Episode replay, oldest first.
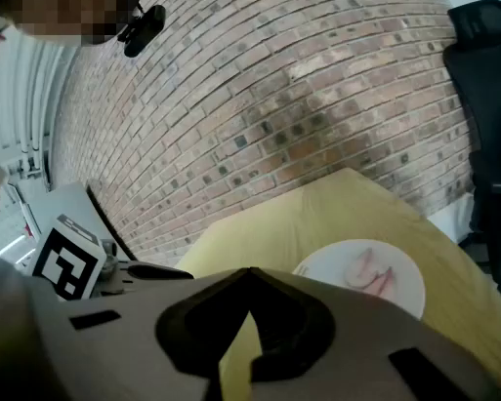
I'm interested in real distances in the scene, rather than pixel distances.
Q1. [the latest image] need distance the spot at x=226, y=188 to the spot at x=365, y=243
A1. about 51.0 cm

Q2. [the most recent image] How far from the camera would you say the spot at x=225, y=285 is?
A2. about 7.7 cm

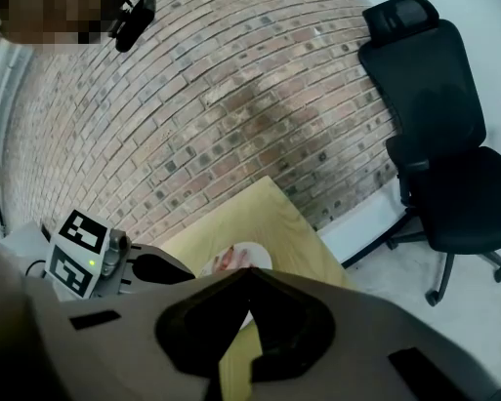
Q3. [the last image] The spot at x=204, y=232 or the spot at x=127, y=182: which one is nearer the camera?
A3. the spot at x=204, y=232

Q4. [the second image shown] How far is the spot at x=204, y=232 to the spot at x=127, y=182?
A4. about 44.8 cm

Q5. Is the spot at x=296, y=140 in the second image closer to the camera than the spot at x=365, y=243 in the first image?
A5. no

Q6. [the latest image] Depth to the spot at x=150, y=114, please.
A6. about 44.4 cm

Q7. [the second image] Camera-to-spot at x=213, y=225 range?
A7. about 45.2 cm

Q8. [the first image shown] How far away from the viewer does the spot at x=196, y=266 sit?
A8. about 37.5 cm

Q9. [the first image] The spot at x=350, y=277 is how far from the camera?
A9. about 14.4 cm

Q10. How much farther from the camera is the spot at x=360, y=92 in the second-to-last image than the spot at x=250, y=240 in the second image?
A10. 7.3 cm

